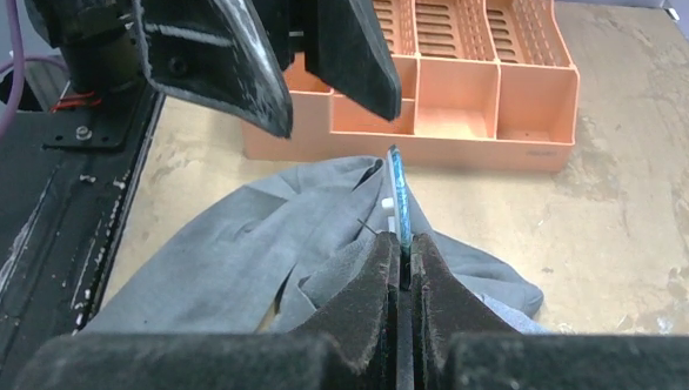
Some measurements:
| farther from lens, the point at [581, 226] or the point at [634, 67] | the point at [634, 67] |
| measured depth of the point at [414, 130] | 488 mm |
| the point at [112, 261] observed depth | 441 mm |
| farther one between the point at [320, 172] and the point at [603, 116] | the point at [603, 116] |
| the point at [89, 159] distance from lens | 505 mm |
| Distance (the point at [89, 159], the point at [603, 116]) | 553 mm |
